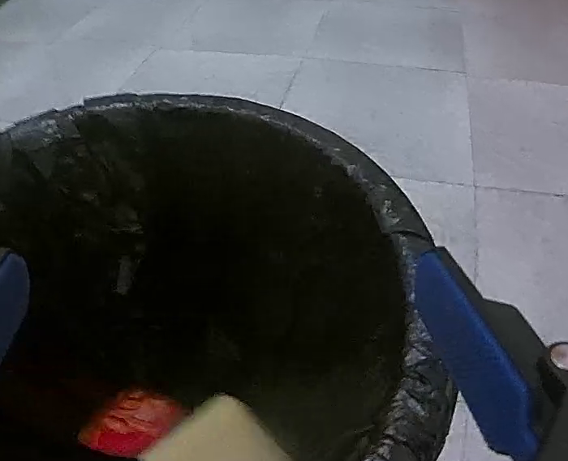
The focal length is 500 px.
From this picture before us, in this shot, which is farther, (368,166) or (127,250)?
(127,250)

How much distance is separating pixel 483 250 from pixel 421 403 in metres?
0.77

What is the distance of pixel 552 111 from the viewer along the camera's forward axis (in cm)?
115.1

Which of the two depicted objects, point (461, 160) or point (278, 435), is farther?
point (461, 160)

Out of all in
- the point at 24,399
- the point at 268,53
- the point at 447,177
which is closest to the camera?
the point at 24,399

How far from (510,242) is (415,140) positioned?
35.3cm

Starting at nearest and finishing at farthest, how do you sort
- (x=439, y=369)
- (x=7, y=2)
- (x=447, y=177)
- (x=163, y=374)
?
1. (x=439, y=369)
2. (x=163, y=374)
3. (x=447, y=177)
4. (x=7, y=2)

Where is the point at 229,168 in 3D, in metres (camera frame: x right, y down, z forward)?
(-0.037, -0.041, 0.330)

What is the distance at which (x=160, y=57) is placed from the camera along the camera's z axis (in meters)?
1.44

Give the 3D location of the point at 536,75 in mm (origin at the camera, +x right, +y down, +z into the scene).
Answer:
(748, -405, 1266)

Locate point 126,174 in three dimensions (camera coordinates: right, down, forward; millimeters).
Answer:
(-113, -38, 345)

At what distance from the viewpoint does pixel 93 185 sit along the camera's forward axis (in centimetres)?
33.8

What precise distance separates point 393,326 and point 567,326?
0.69m

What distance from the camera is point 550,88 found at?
3.993 ft

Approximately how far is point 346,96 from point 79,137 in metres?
1.01

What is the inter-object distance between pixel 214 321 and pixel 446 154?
0.81 m

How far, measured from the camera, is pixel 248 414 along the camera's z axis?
37.4cm

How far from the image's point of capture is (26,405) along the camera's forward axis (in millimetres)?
348

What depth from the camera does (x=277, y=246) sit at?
0.34 metres

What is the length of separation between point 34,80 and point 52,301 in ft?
4.33

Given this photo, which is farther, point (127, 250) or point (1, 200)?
point (127, 250)

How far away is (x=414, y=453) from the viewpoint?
0.531ft

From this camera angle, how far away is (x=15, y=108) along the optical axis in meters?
1.30
